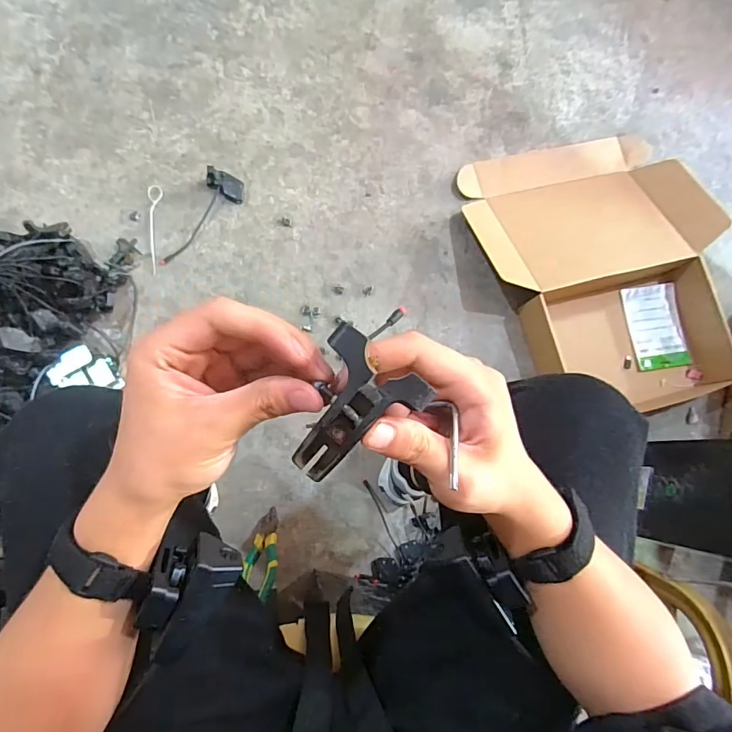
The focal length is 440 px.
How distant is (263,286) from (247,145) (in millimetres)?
304

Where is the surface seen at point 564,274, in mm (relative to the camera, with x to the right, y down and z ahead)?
(384, -173, 919)

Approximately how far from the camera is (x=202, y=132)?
920 millimetres

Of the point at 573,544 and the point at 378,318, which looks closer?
the point at 573,544

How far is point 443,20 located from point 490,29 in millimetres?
112

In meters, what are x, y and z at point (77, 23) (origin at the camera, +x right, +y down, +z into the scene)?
(-0.604, -0.705, 0.929)

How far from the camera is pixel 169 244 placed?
0.856 m

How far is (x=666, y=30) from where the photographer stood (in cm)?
118.7

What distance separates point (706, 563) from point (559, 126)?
990 mm

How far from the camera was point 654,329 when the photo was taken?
3.350 feet

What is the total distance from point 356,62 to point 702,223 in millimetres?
799

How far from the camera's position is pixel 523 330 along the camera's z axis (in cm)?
93.4

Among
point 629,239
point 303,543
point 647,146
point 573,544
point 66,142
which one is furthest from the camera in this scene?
point 647,146

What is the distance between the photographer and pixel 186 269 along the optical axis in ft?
2.792

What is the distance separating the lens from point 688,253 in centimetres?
96.3

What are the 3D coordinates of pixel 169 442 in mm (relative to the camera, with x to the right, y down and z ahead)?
(-92, 36, 194)

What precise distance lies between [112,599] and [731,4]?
68.92 inches

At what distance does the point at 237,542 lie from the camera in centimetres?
76.3

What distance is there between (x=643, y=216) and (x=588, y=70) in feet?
1.255

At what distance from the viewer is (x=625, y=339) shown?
1.007 m

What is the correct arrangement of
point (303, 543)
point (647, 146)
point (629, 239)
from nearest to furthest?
point (303, 543), point (629, 239), point (647, 146)

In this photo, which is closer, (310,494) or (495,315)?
(310,494)

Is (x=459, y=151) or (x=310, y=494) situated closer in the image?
(x=310, y=494)
